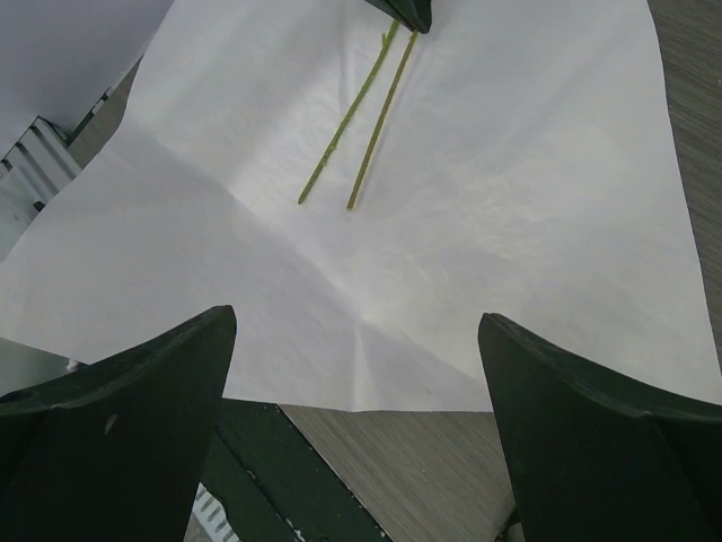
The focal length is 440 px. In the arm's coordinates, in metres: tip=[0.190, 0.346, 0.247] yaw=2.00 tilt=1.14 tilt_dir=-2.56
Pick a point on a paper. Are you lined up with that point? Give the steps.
Paper: pixel (522, 198)
Spot straight below the gripper: (448, 356)
Gap right in the picture ≈ 0.067 m
Gap up in the picture ≈ 0.127 m
Picture right, in the arm's axes = (cos(yaw), sin(yaw)) = (cos(2.00), sin(2.00)) = (-0.416, 0.909)
Picture up, in the arm's axes = (-sin(yaw), cos(yaw)) = (-0.909, -0.416)
Move = gap right × picture right + gap up × picture up = 0.067 × (-0.416, 0.909) + 0.127 × (-0.909, -0.416) = (-0.143, 0.008) m
Target = tip + move = (0.190, 0.346) + (-0.143, 0.008) = (0.047, 0.354) m
Distance to move = √((-0.143)² + 0.008²) = 0.143 m
Lined up (within 0.02 m)? 0.143 ≥ 0.02, so no
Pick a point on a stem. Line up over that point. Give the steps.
Stem: pixel (387, 38)
Spot straight below the gripper: (448, 356)
Gap right in the picture ≈ -0.043 m
Gap up in the picture ≈ 0.303 m
Picture right, in the arm's axes = (cos(yaw), sin(yaw)) = (cos(2.00), sin(2.00)) = (-0.416, 0.909)
Picture up, in the arm's axes = (-sin(yaw), cos(yaw)) = (-0.909, -0.416)
Move = gap right × picture right + gap up × picture up = -0.043 × (-0.416, 0.909) + 0.303 × (-0.909, -0.416) = (-0.258, -0.165) m
Target = tip + move = (0.190, 0.346) + (-0.258, -0.165) = (-0.068, 0.181) m
Distance to move = √((-0.258)² + (-0.165)²) = 0.306 m
Lined up to begin with (within 0.02 m)? 0.306 ≥ 0.02, so no
